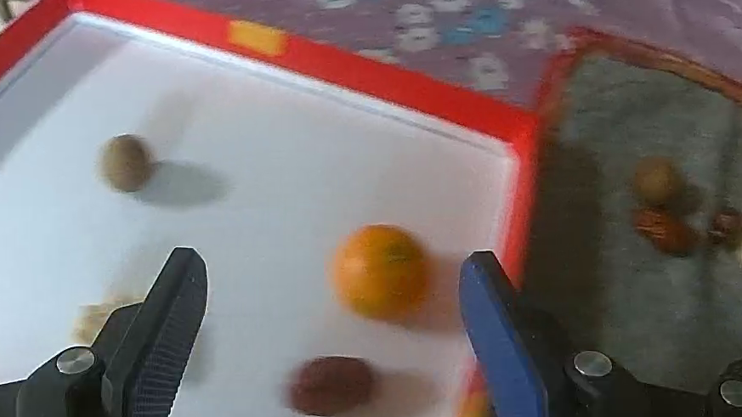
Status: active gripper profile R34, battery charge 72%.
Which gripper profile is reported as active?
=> The active gripper profile is R34.
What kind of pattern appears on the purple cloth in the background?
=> The purple cloth has a floral pattern.
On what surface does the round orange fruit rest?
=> On the white surface with the red border
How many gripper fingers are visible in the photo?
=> Two gripper fingers are visible.
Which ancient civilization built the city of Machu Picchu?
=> The Inca civilization
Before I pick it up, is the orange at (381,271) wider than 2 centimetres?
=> yes
